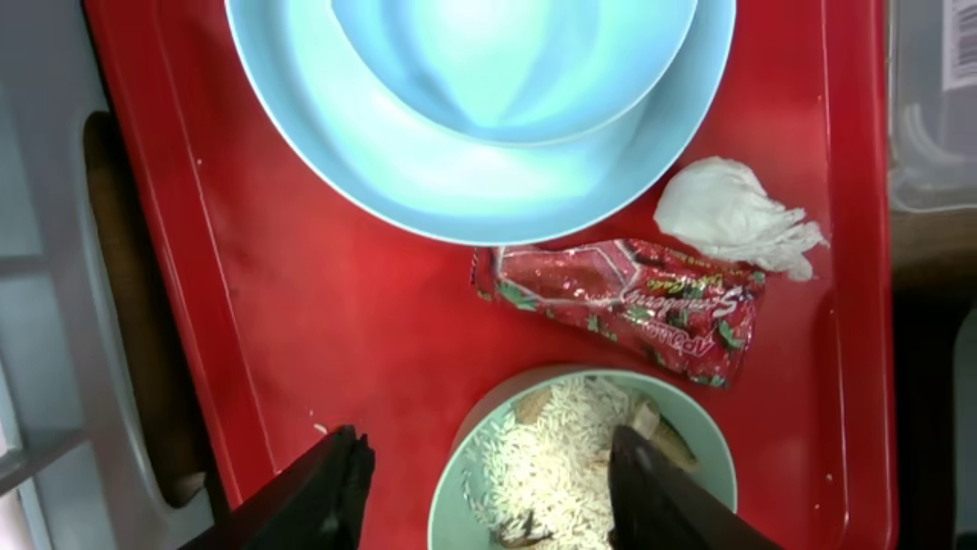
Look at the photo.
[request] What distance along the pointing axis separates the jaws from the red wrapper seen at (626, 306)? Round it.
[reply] 12 cm.
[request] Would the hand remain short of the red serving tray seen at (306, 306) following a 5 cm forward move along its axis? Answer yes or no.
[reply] Yes.
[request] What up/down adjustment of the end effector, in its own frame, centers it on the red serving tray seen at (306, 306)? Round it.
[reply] Down: 3 cm.
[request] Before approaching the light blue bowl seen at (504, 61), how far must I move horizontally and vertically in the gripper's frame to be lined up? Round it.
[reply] Right: 1 cm, then up: 6 cm.
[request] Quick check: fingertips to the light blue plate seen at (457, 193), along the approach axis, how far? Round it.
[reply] 12 cm.
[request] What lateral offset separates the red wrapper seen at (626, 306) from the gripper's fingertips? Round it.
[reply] Right: 6 cm.
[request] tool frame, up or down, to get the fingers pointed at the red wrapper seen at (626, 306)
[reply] Down.
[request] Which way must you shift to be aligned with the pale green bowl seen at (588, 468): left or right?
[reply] Right.
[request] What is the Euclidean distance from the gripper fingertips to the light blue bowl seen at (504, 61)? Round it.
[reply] 15 cm.
